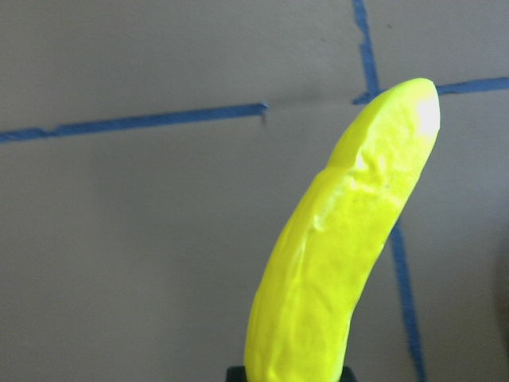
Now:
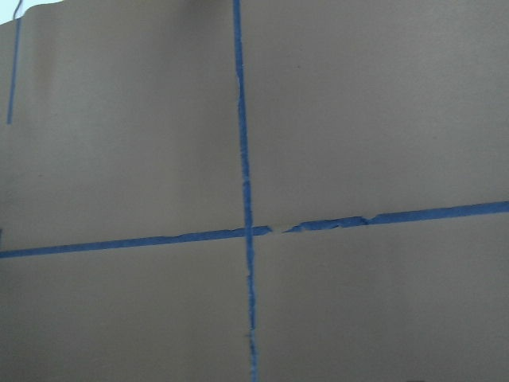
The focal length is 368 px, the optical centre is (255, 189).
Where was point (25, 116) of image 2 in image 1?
out of view
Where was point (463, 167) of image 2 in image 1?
[158, 72]
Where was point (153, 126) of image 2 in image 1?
out of view
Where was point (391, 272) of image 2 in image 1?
[71, 194]
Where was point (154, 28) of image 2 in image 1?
out of view
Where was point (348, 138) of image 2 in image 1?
[38, 33]
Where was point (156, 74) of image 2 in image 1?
out of view
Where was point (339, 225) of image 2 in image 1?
[17, 139]
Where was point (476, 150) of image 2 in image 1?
[173, 54]
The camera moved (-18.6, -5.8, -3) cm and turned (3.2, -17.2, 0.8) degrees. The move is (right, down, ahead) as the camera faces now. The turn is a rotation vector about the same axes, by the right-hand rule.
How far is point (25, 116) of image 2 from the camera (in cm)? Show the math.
In image 1: out of view, so can't triangulate
Depth by eye ≈ 57.5 cm
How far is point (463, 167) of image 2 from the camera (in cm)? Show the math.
In image 1: (158, 72)
Lens distortion: small
Without the rotation = (158, 72) rotated by (-3.2, 17.2, -0.8) degrees = (270, 98)
Disparity in x = 270 - 463 = -193 px
Pixels from centre = 270 - 255 = 15 px
Depth = (focal length · move right - pixels from centre · move ahead) / disparity = (368 · (-18.6) - 15 · (-3)) / (-193) = (-6844.8 - (-45)) / (-193) = -6799.8 / (-193) = 35.2 cm
